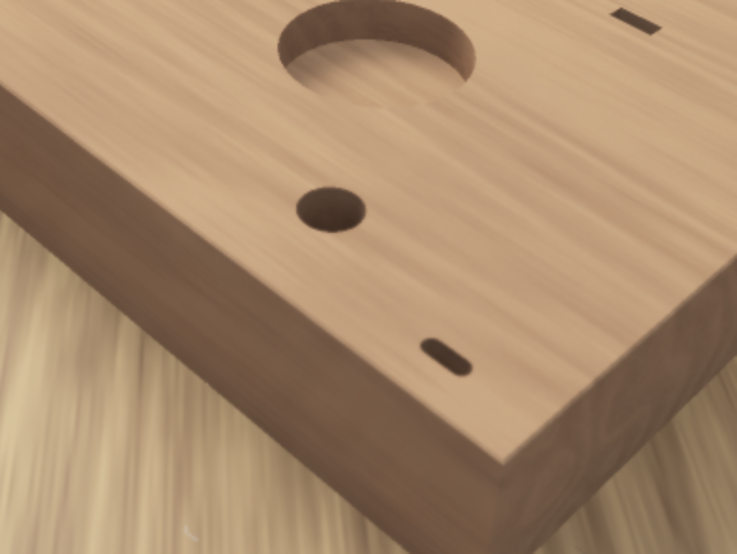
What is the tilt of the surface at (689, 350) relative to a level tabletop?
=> 90°.
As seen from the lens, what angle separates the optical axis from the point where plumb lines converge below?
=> 47°.
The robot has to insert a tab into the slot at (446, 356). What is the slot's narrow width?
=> 4 millimetres.
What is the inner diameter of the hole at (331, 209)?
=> 13 millimetres.
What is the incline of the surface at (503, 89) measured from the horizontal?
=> 0°.
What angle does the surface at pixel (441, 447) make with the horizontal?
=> 90°.
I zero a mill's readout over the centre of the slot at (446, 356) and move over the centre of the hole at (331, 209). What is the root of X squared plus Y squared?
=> 41 millimetres.
